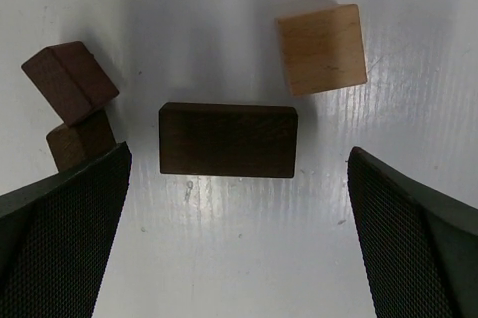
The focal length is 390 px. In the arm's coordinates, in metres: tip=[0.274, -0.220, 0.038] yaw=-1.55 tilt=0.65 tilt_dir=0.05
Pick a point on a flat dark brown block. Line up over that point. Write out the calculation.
Flat dark brown block: at (226, 139)
Spot straight below the gripper: (239, 139)
Error right in the picture ≈ -0.006 m
Error up in the picture ≈ 0.000 m
Picture right, in the arm's axes = (cos(yaw), sin(yaw)) = (cos(-1.55), sin(-1.55)) = (0.021, -1.000)
Picture up, in the arm's axes = (-sin(yaw), cos(yaw)) = (1.000, 0.021)
Move = error right × picture right + error up × picture up = -0.006 × (0.021, -1.000) + 0.000 × (1.000, 0.021) = (0.000, 0.006) m
New position = tip + move = (0.274, -0.220) + (0.000, 0.006) = (0.274, -0.214) m
Distance to move = √(0.000² + 0.006²) = 0.006 m
Lined up before moving (within 0.02 m)? 0.006 < 0.02, so yes
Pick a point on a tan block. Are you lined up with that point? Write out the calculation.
Tan block: at (322, 50)
Spot straight below the gripper: (239, 139)
Error right in the picture ≈ 0.031 m
Error up in the picture ≈ 0.040 m
Picture right, in the arm's axes = (cos(yaw), sin(yaw)) = (cos(-1.55), sin(-1.55)) = (0.021, -1.000)
Picture up, in the arm's axes = (-sin(yaw), cos(yaw)) = (1.000, 0.021)
Move = error right × picture right + error up × picture up = 0.031 × (0.021, -1.000) + 0.040 × (1.000, 0.021) = (0.041, -0.030) m
New position = tip + move = (0.274, -0.220) + (0.041, -0.030) = (0.315, -0.250) m
Distance to move = √(0.041² + (-0.030)²) = 0.051 m
Lined up (within 0.02 m)? 0.051 ≥ 0.02, so no
